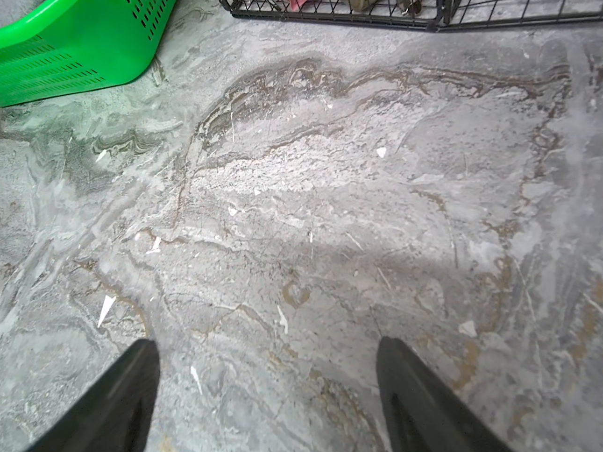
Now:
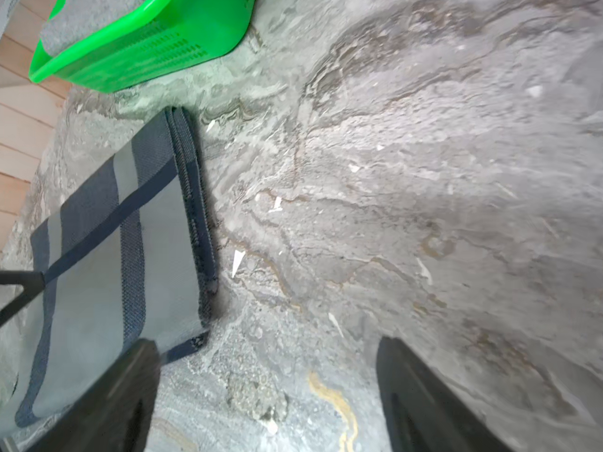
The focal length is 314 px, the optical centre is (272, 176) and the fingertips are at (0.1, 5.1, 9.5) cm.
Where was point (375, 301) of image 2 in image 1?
[236, 352]
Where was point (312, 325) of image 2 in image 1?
[173, 381]
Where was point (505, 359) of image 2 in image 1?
[342, 410]
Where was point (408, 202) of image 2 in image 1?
[276, 248]
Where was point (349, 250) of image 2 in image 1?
[218, 297]
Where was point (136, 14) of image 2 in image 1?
[14, 28]
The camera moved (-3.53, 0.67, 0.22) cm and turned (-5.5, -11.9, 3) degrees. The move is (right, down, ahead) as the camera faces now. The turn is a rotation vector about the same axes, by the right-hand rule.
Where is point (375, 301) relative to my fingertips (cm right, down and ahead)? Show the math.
Same point in image 1: (236, 352)
Lens distortion: small
With the camera's turn undone = (236, 352) rotated by (5.5, 11.9, -3) degrees = (310, 314)
Shift in x = 310 - 375 = -65 px
Pixels from centre = 310 - 272 = 38 px
Depth = (focal length × move right - pixels from centre × move ahead) / shift = (314 × (-3.53) - 38 × 0.22) / (-65) = (-1108.42 - 8.36) / (-65) = -1116.78 / (-65) = 17.2 cm
Right of the camera ≈ 5.6 cm
Down from the camera ≈ 6.4 cm
Offset = (right, down, depth) - fingertips = (5.6, 6.4, 17.2) - (0.1, 5.1, 9.5) = (5.5, 1.3, 7.7) cm
Would the fingertips close on that exact spot? no
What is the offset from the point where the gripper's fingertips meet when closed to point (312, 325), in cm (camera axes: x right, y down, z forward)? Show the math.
Same point in image 1: (173, 381)
Lens distortion: small
With the camera's turn undone = (173, 381) rotated by (5.5, 11.9, -3) degrees = (254, 337)
Shift in x = 254 - 312 = -58 px
Pixels from centre = 254 - 272 = -18 px
Depth = (focal length × move right - pixels from centre × move ahead) / shift = (314 × (-3.53) - (-18) × 0.22) / (-58) = (-1108.42 - (-3.96)) / (-58) = -1104.46 / (-58) = 19.0 cm
Right of the camera ≈ 2.5 cm
Down from the camera ≈ 8.5 cm
Offset = (right, down, depth) - fingertips = (2.5, 8.5, 19.0) - (0.1, 5.1, 9.5) = (2.4, 3.4, 9.5) cm
Would the fingertips close on that exact spot? no
